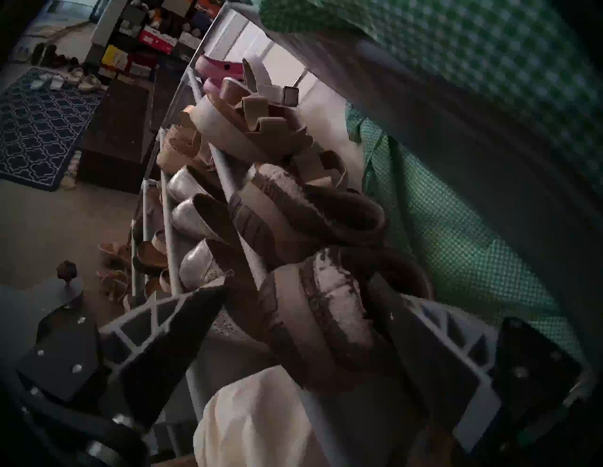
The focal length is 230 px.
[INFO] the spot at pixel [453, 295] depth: 0.309 metres
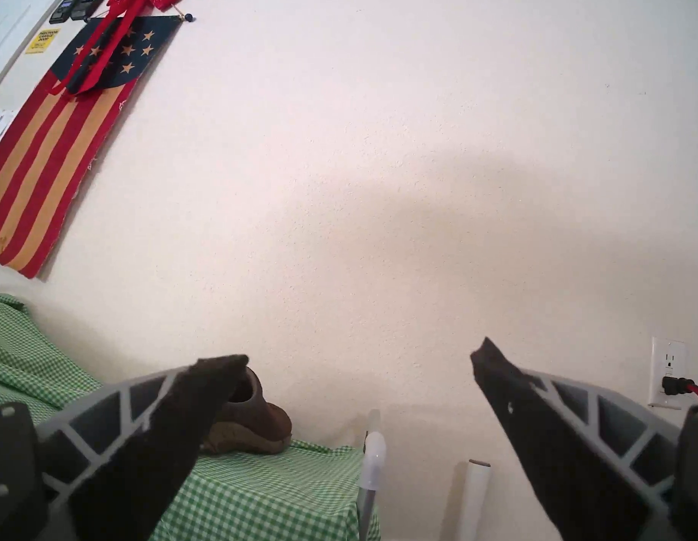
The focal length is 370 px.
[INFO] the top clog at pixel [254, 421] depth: 0.385 metres
